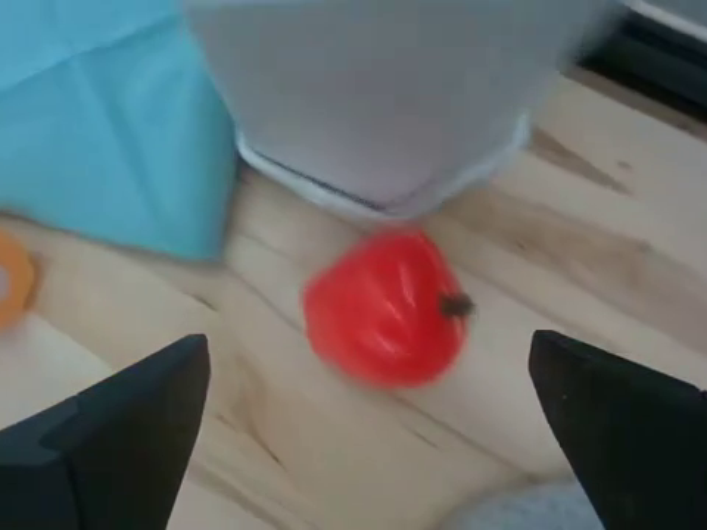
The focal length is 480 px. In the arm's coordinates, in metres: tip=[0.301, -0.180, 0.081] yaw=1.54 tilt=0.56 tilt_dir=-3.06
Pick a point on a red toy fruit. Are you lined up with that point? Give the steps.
Red toy fruit: at (388, 306)
Where the gripper would land: (368, 352)
Gap right in the picture: about 0.007 m
Gap up in the picture: about 0.015 m
Picture right, in the arm's axes = (cos(yaw), sin(yaw)) = (cos(1.54), sin(1.54)) = (0.031, 1.000)
Picture up, in the arm's axes = (-sin(yaw), cos(yaw)) = (-1.000, 0.031)
Move = gap right * picture right + gap up * picture up = 0.007 * (0.031, 1.000) + 0.015 * (-1.000, 0.031) = (-0.015, 0.007) m
Goal = tip + move = (0.301, -0.180) + (-0.015, 0.007) = (0.286, -0.173) m
Distance to move = sqrt((-0.015)^2 + 0.007^2) = 0.017 m
Lined up (within 0.02 m)? 0.017 < 0.02, so yes
